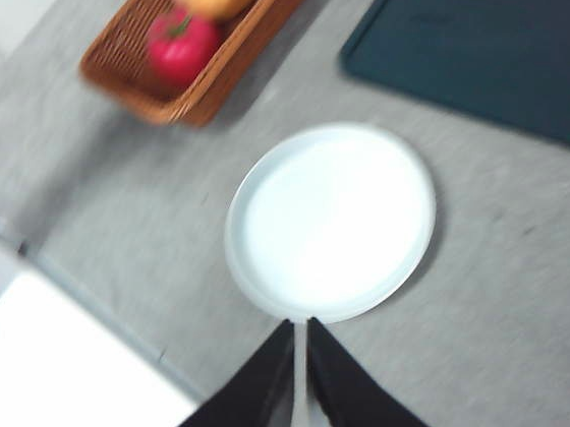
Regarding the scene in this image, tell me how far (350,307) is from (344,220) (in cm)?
8.0

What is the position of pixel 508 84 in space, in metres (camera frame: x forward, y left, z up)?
(0.395, -0.193, 0.111)

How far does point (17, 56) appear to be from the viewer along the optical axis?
0.720 meters

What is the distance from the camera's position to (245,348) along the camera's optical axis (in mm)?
394

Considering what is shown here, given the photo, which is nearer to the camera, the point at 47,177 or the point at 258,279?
the point at 258,279

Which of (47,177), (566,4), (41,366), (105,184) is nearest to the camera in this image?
(566,4)

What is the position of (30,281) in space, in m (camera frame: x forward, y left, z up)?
(0.519, 0.283, -0.075)

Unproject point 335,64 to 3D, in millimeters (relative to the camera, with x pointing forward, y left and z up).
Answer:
(480, -53, 155)

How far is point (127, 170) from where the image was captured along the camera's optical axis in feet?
1.752

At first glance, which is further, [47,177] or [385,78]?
[47,177]

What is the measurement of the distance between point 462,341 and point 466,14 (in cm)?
30.8

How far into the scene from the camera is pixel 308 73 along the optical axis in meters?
0.489

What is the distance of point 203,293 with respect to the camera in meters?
0.432

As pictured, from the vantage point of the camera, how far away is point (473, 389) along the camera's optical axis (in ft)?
1.045

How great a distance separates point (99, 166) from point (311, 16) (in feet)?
0.988

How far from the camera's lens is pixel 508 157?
374 mm

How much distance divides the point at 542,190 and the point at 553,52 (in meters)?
0.130

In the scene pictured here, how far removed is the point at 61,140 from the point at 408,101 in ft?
1.426

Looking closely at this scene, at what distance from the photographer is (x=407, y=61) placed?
17.51 inches

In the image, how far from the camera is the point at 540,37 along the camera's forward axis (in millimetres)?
402

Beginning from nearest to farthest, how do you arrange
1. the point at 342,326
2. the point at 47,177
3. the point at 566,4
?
the point at 342,326 → the point at 566,4 → the point at 47,177

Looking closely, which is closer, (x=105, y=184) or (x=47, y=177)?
(x=105, y=184)

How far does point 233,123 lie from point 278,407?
1.437ft
